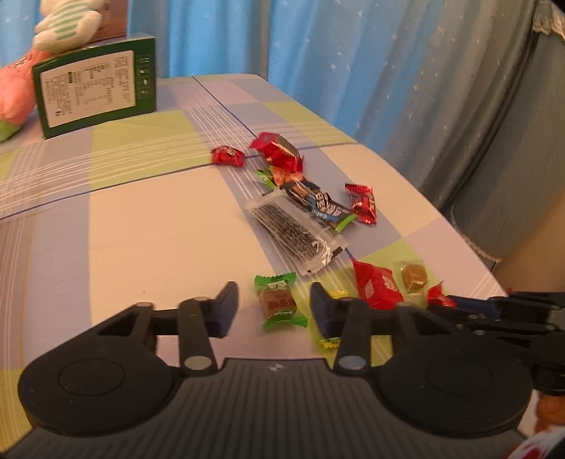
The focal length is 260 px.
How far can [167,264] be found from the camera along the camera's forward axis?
193 mm

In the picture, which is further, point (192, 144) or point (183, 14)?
point (183, 14)

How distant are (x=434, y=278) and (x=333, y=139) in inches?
10.11

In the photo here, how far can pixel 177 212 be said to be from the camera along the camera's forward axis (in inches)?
9.17

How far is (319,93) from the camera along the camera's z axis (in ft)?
2.424

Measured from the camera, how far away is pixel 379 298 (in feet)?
0.562

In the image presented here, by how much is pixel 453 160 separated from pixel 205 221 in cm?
121.4

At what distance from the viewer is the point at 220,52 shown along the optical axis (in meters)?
0.621

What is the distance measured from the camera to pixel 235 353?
15.5cm

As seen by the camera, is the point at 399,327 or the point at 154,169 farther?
the point at 154,169

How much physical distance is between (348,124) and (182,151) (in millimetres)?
729

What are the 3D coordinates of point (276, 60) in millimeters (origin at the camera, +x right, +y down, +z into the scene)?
(2, -465, 654)

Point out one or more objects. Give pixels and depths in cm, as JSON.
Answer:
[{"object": "green-wrapped candy", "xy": [279, 304], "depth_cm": 17.1}]

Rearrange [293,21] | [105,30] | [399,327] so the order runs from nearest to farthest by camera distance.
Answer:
1. [399,327]
2. [105,30]
3. [293,21]

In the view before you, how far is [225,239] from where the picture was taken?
221 millimetres

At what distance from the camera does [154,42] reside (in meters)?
0.293

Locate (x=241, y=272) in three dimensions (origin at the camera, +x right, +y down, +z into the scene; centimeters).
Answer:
(-2.7, 3.8, 20.2)

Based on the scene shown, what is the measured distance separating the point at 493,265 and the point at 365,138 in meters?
0.825
